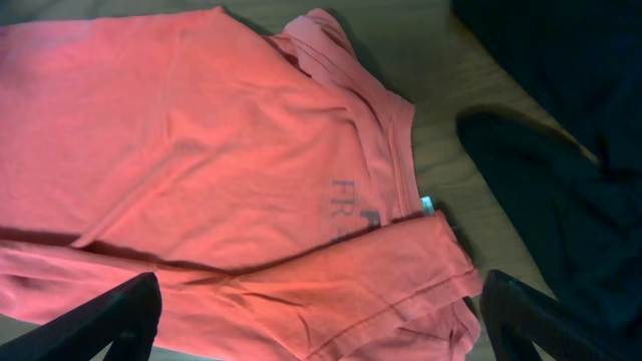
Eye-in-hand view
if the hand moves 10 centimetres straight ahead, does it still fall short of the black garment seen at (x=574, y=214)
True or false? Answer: True.
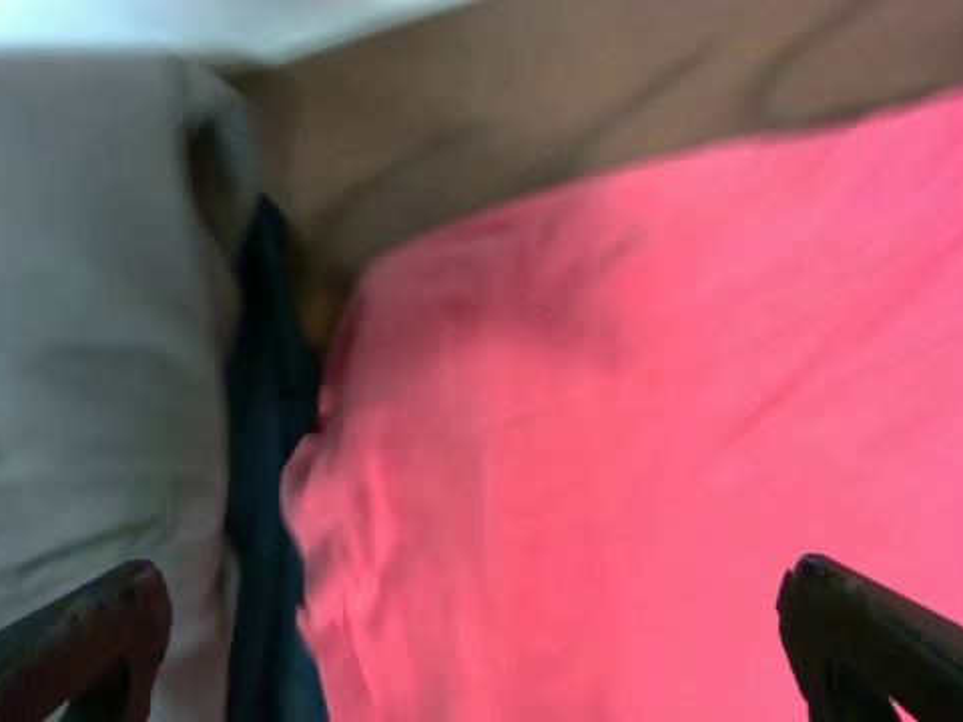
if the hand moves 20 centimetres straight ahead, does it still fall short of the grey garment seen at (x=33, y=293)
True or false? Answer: False.
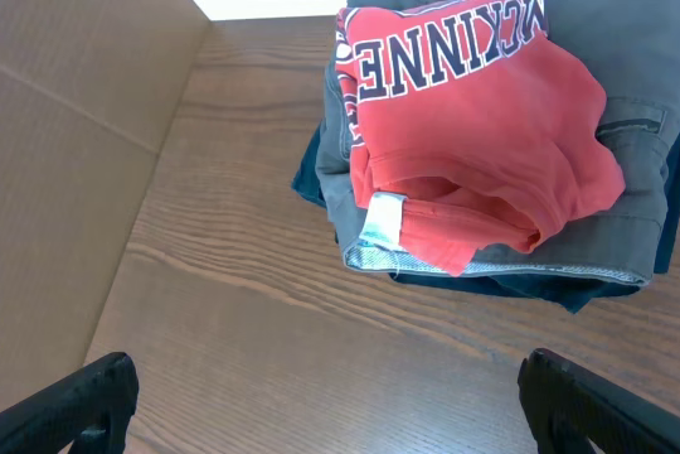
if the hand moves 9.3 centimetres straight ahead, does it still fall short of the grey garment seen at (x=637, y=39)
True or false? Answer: True.
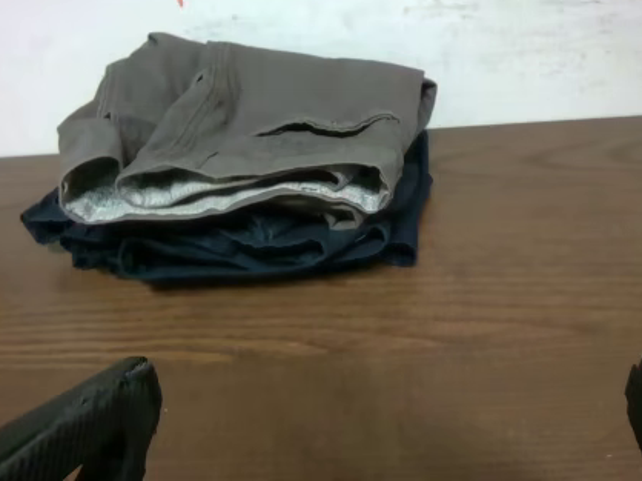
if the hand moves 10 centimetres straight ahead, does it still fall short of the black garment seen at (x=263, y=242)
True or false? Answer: True.
